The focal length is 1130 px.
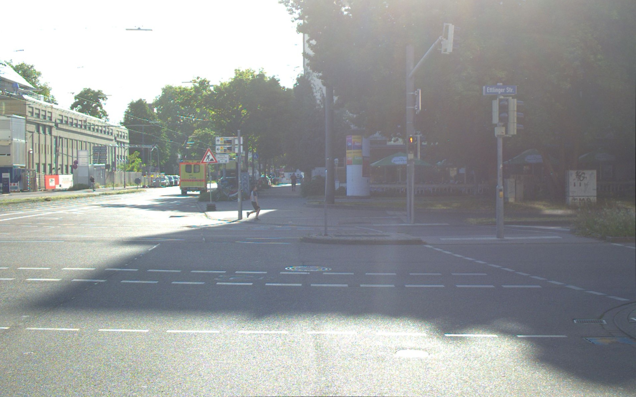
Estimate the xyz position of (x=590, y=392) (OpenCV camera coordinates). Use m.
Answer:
(2.07, 1.49, 8.57)

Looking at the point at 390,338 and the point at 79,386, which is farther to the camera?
the point at 390,338

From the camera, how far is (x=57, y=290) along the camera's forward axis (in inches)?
598

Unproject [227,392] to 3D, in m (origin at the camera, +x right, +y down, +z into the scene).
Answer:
(-0.65, 1.44, 8.30)

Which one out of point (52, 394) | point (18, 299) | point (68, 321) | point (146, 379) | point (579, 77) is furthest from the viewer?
point (579, 77)

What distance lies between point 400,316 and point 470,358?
9.77ft

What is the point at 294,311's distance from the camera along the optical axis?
1340 cm

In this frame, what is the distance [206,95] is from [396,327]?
2670 inches

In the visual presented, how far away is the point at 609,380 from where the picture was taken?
9.08 metres

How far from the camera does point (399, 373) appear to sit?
9390 mm

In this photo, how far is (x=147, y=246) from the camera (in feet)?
77.2

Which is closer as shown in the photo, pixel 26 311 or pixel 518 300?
pixel 26 311

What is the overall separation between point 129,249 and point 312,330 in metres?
11.2

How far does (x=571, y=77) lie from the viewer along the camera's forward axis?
42957 mm

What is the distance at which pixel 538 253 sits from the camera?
72.1 feet

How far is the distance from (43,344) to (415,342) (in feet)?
11.6

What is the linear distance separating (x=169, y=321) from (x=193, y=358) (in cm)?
253

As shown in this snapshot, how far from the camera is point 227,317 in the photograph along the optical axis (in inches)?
505

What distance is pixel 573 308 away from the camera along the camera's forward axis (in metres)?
14.1

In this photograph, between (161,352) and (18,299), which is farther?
(18,299)

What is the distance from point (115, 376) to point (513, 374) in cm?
322

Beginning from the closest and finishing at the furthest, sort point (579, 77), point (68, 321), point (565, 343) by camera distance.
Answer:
point (565, 343) < point (68, 321) < point (579, 77)

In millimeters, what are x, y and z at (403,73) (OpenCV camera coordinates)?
(3548, -4867, 45846)
